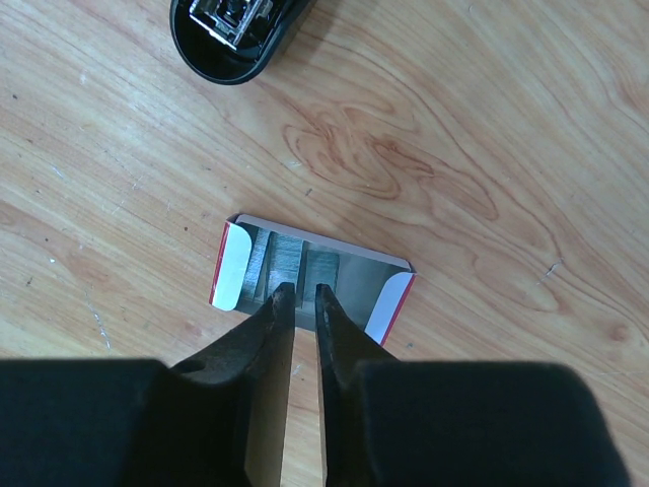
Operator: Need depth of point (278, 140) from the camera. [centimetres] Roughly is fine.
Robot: 14 centimetres
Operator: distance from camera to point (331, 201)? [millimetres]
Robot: 144 millimetres
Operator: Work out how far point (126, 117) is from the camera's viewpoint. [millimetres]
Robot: 134 millimetres
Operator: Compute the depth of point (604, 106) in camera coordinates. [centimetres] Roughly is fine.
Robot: 13 centimetres
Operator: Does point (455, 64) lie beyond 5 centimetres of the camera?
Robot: yep
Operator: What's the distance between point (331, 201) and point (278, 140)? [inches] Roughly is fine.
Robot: 1 inch
